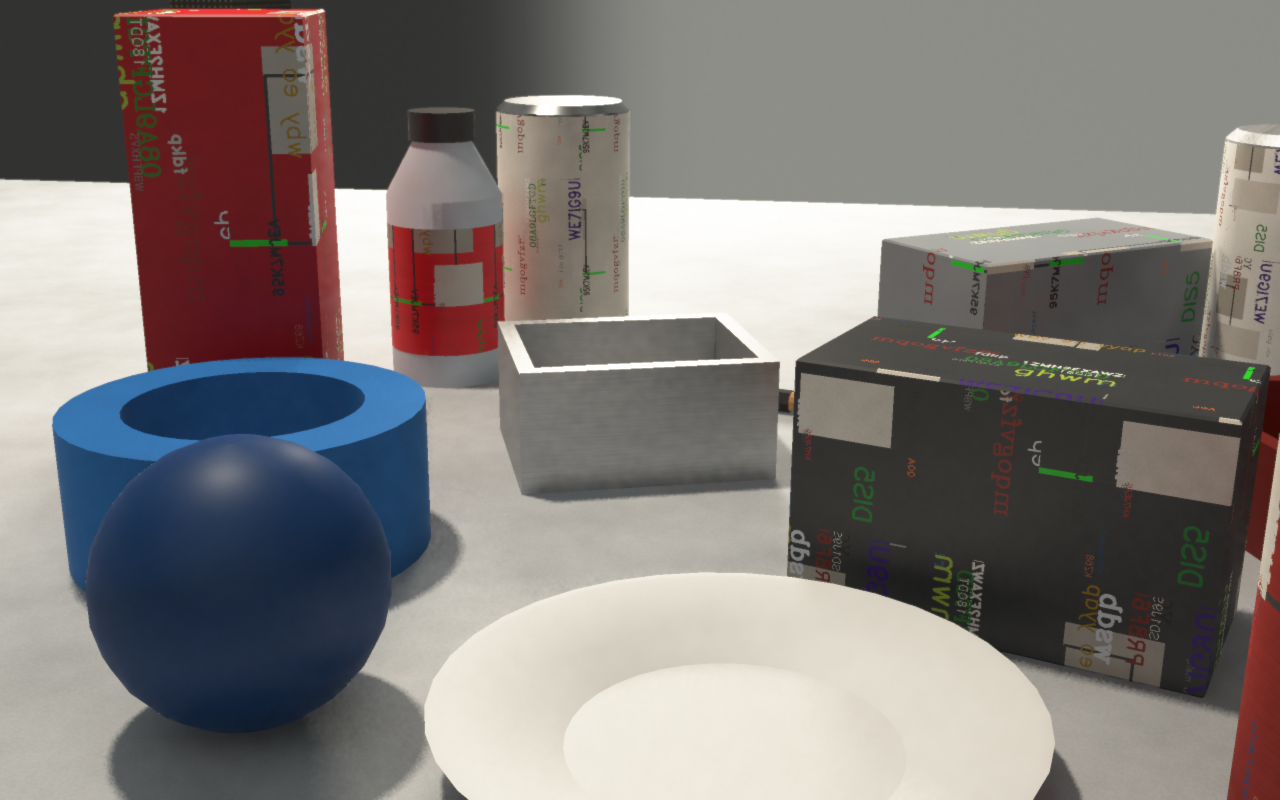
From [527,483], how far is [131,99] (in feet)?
0.638

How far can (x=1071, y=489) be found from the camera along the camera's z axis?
369 mm

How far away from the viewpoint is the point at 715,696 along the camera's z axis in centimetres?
35.8

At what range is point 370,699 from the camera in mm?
363

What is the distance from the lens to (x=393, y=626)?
0.404 meters

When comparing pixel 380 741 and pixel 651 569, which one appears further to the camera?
pixel 651 569

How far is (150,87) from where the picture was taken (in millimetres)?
493

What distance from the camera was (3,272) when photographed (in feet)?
2.901

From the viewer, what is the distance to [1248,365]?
0.395 meters

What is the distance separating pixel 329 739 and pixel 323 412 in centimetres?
16.6

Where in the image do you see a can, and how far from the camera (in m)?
(564, 206), 0.676 m

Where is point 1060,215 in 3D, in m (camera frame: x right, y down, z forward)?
(0.339, -0.149, 1.130)

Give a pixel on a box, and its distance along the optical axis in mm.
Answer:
(231,183), 506 mm

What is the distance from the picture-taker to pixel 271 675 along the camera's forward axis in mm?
318

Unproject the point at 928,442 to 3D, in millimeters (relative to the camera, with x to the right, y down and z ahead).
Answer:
(80, 12, 386)

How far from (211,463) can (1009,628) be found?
8.54 inches

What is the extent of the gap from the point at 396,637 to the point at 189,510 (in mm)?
98

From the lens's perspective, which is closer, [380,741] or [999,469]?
[380,741]

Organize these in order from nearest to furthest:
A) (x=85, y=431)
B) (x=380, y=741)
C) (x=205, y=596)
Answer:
1. (x=205, y=596)
2. (x=380, y=741)
3. (x=85, y=431)
